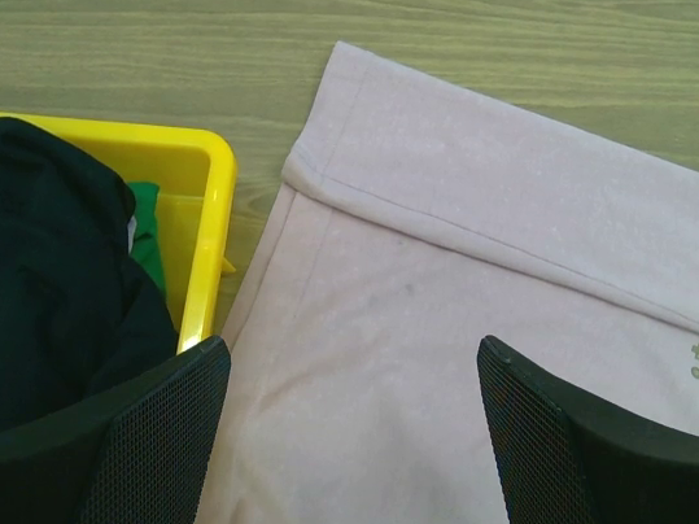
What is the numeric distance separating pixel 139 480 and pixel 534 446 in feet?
0.252

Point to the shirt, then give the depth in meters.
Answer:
[407,188], 0.324 meters

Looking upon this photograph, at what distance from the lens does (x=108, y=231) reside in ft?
0.800

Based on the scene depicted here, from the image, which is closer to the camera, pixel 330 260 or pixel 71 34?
pixel 330 260

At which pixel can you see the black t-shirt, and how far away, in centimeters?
(31,279), 22.6 centimeters

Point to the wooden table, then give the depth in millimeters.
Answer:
(472, 20), 363 millimeters

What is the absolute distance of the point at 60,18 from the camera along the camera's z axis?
0.366 meters

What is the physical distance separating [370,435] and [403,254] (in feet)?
0.359

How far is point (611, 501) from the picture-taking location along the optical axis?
0.216ft

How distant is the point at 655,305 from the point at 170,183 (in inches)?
11.98

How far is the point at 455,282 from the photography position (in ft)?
1.016

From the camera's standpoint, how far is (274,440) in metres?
0.286

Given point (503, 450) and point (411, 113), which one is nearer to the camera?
point (503, 450)

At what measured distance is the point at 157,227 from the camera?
31.6 cm

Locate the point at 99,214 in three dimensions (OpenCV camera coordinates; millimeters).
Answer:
(-118, -22, 244)

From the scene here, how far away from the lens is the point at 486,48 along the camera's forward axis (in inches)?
14.03

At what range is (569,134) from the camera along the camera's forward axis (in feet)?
1.098

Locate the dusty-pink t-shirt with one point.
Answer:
[472,357]

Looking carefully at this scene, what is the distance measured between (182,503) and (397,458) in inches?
7.43

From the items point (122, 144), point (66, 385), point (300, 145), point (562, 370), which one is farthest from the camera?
point (300, 145)

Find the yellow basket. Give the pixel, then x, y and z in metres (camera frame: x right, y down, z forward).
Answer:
(219,188), at (-0.065, -0.037, 0.262)

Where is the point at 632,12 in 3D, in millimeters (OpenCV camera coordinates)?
(205, -181, 364)
